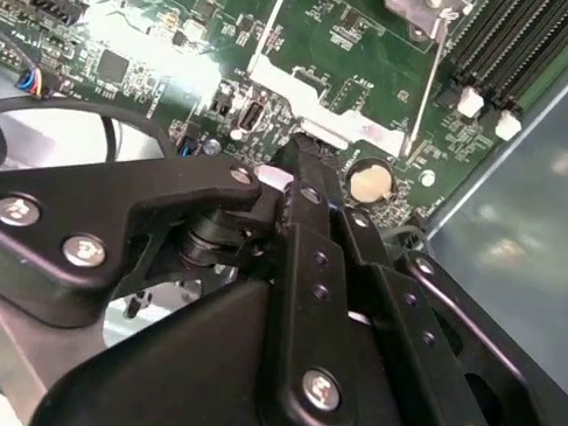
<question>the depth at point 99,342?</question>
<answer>About 69 mm.</answer>
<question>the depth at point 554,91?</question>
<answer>About 191 mm.</answer>
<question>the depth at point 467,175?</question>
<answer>About 219 mm.</answer>
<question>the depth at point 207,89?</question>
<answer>About 191 mm.</answer>
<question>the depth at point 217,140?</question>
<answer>About 205 mm.</answer>
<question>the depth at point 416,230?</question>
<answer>About 221 mm.</answer>
